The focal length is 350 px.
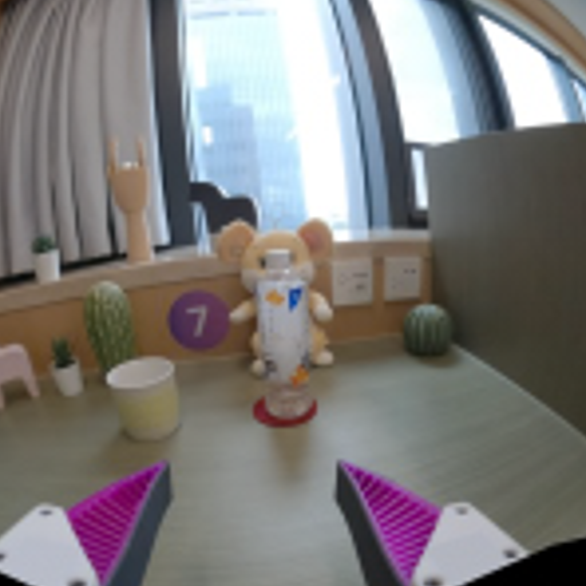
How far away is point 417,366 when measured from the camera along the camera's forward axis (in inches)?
22.47

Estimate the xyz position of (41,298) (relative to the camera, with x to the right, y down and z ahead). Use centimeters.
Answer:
(-49.9, -0.2, 56.3)

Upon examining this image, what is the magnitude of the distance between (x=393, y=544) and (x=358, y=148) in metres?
1.43

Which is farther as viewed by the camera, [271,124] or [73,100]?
[271,124]

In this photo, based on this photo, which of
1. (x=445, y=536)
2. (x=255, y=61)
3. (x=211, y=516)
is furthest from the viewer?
(x=255, y=61)

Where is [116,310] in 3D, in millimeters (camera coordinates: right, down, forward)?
(-292, 25, 527)

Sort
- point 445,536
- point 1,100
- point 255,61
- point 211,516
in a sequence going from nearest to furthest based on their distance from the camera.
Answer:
1. point 445,536
2. point 211,516
3. point 1,100
4. point 255,61

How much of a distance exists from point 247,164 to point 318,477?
3.710 ft

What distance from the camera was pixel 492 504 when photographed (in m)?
0.25

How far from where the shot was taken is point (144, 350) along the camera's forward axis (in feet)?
2.07

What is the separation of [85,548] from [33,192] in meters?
1.01

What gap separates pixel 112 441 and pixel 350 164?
1.28m

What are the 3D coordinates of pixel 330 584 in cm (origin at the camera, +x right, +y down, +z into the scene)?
(3.9, 22.0, 19.5)

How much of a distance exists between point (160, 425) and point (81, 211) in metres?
0.69

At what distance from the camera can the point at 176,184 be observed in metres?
1.04

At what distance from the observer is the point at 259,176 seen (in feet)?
4.07

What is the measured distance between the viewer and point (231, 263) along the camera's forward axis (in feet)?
2.06

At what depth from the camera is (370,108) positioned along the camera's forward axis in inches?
46.90

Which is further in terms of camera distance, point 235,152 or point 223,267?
point 235,152

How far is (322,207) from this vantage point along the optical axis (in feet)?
4.38

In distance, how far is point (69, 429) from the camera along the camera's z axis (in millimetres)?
408

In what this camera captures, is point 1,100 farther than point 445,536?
Yes

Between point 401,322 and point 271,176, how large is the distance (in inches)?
30.99
